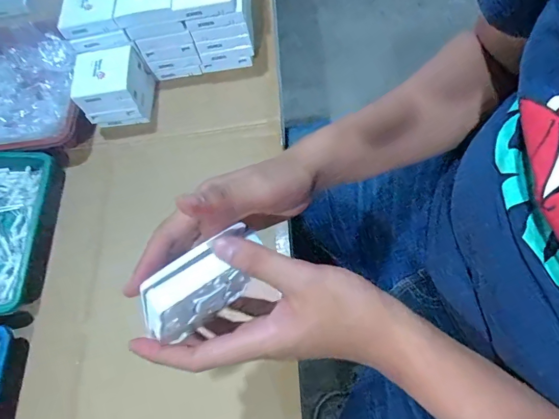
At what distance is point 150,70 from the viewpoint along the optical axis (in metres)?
0.630

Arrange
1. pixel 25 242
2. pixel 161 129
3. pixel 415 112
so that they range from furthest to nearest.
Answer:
pixel 161 129 > pixel 25 242 > pixel 415 112

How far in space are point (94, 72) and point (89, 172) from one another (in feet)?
0.475

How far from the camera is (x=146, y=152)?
60.6 centimetres

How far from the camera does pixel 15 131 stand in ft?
1.976

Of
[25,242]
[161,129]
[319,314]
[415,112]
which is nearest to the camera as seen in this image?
[319,314]

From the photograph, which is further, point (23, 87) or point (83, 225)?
point (23, 87)

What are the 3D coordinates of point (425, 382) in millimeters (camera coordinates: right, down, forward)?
(92, 109, 249)

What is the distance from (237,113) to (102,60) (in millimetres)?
205

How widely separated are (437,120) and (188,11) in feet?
1.231

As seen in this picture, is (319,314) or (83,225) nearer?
(319,314)

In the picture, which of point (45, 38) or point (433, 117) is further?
point (45, 38)

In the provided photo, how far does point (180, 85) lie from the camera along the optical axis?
0.644 meters

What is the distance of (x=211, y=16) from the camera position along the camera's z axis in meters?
0.558

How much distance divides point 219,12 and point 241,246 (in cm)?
42.2

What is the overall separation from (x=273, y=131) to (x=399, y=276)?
286 millimetres

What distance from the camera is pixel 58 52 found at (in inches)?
25.50

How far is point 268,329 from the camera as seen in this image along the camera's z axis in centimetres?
25.6

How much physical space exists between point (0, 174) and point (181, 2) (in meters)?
0.361

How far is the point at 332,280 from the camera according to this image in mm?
257

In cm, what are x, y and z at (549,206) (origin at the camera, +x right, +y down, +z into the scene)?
(15.0, -0.2, 21.9)

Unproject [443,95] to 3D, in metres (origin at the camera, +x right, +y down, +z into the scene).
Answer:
(0.156, -0.109, 0.375)

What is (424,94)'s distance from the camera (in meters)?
0.370
